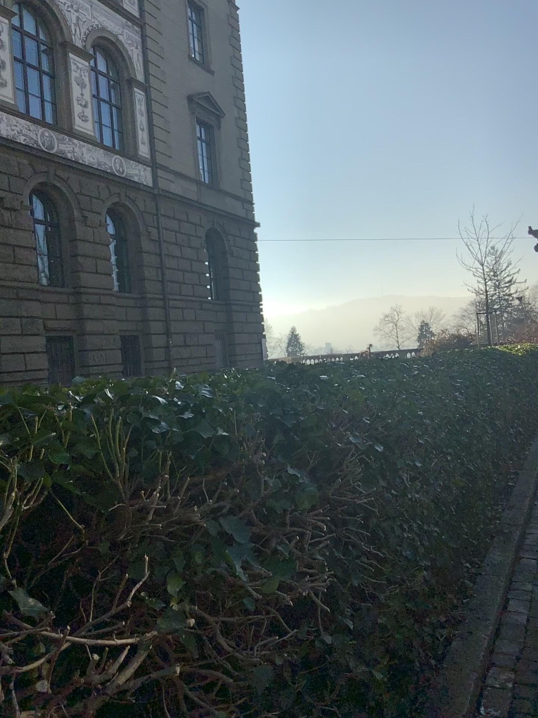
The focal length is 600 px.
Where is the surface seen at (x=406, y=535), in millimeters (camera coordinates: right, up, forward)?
(608, -809, 2621)

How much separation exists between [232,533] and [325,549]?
22.3 inches

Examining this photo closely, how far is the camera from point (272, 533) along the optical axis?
1.67 m

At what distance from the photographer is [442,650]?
2777mm

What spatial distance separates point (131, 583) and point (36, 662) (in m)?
0.41

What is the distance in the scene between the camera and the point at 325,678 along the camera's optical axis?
5.53 ft

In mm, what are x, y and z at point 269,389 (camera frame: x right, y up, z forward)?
(4, -123, 1901)

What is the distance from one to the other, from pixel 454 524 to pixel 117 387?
325cm

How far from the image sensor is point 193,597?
139 centimetres

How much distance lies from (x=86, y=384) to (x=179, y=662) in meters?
0.59

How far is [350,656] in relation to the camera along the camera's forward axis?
1.77 m

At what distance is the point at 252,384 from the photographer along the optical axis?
185 centimetres

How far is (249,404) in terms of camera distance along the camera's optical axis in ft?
5.63

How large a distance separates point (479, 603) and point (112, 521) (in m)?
2.69

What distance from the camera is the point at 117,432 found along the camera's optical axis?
47.4 inches

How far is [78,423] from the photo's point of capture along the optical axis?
3.77ft

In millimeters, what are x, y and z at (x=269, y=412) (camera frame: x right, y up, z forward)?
(4, -186, 1818)

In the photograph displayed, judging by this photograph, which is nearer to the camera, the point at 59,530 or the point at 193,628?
the point at 59,530

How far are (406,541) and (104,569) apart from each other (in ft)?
5.91
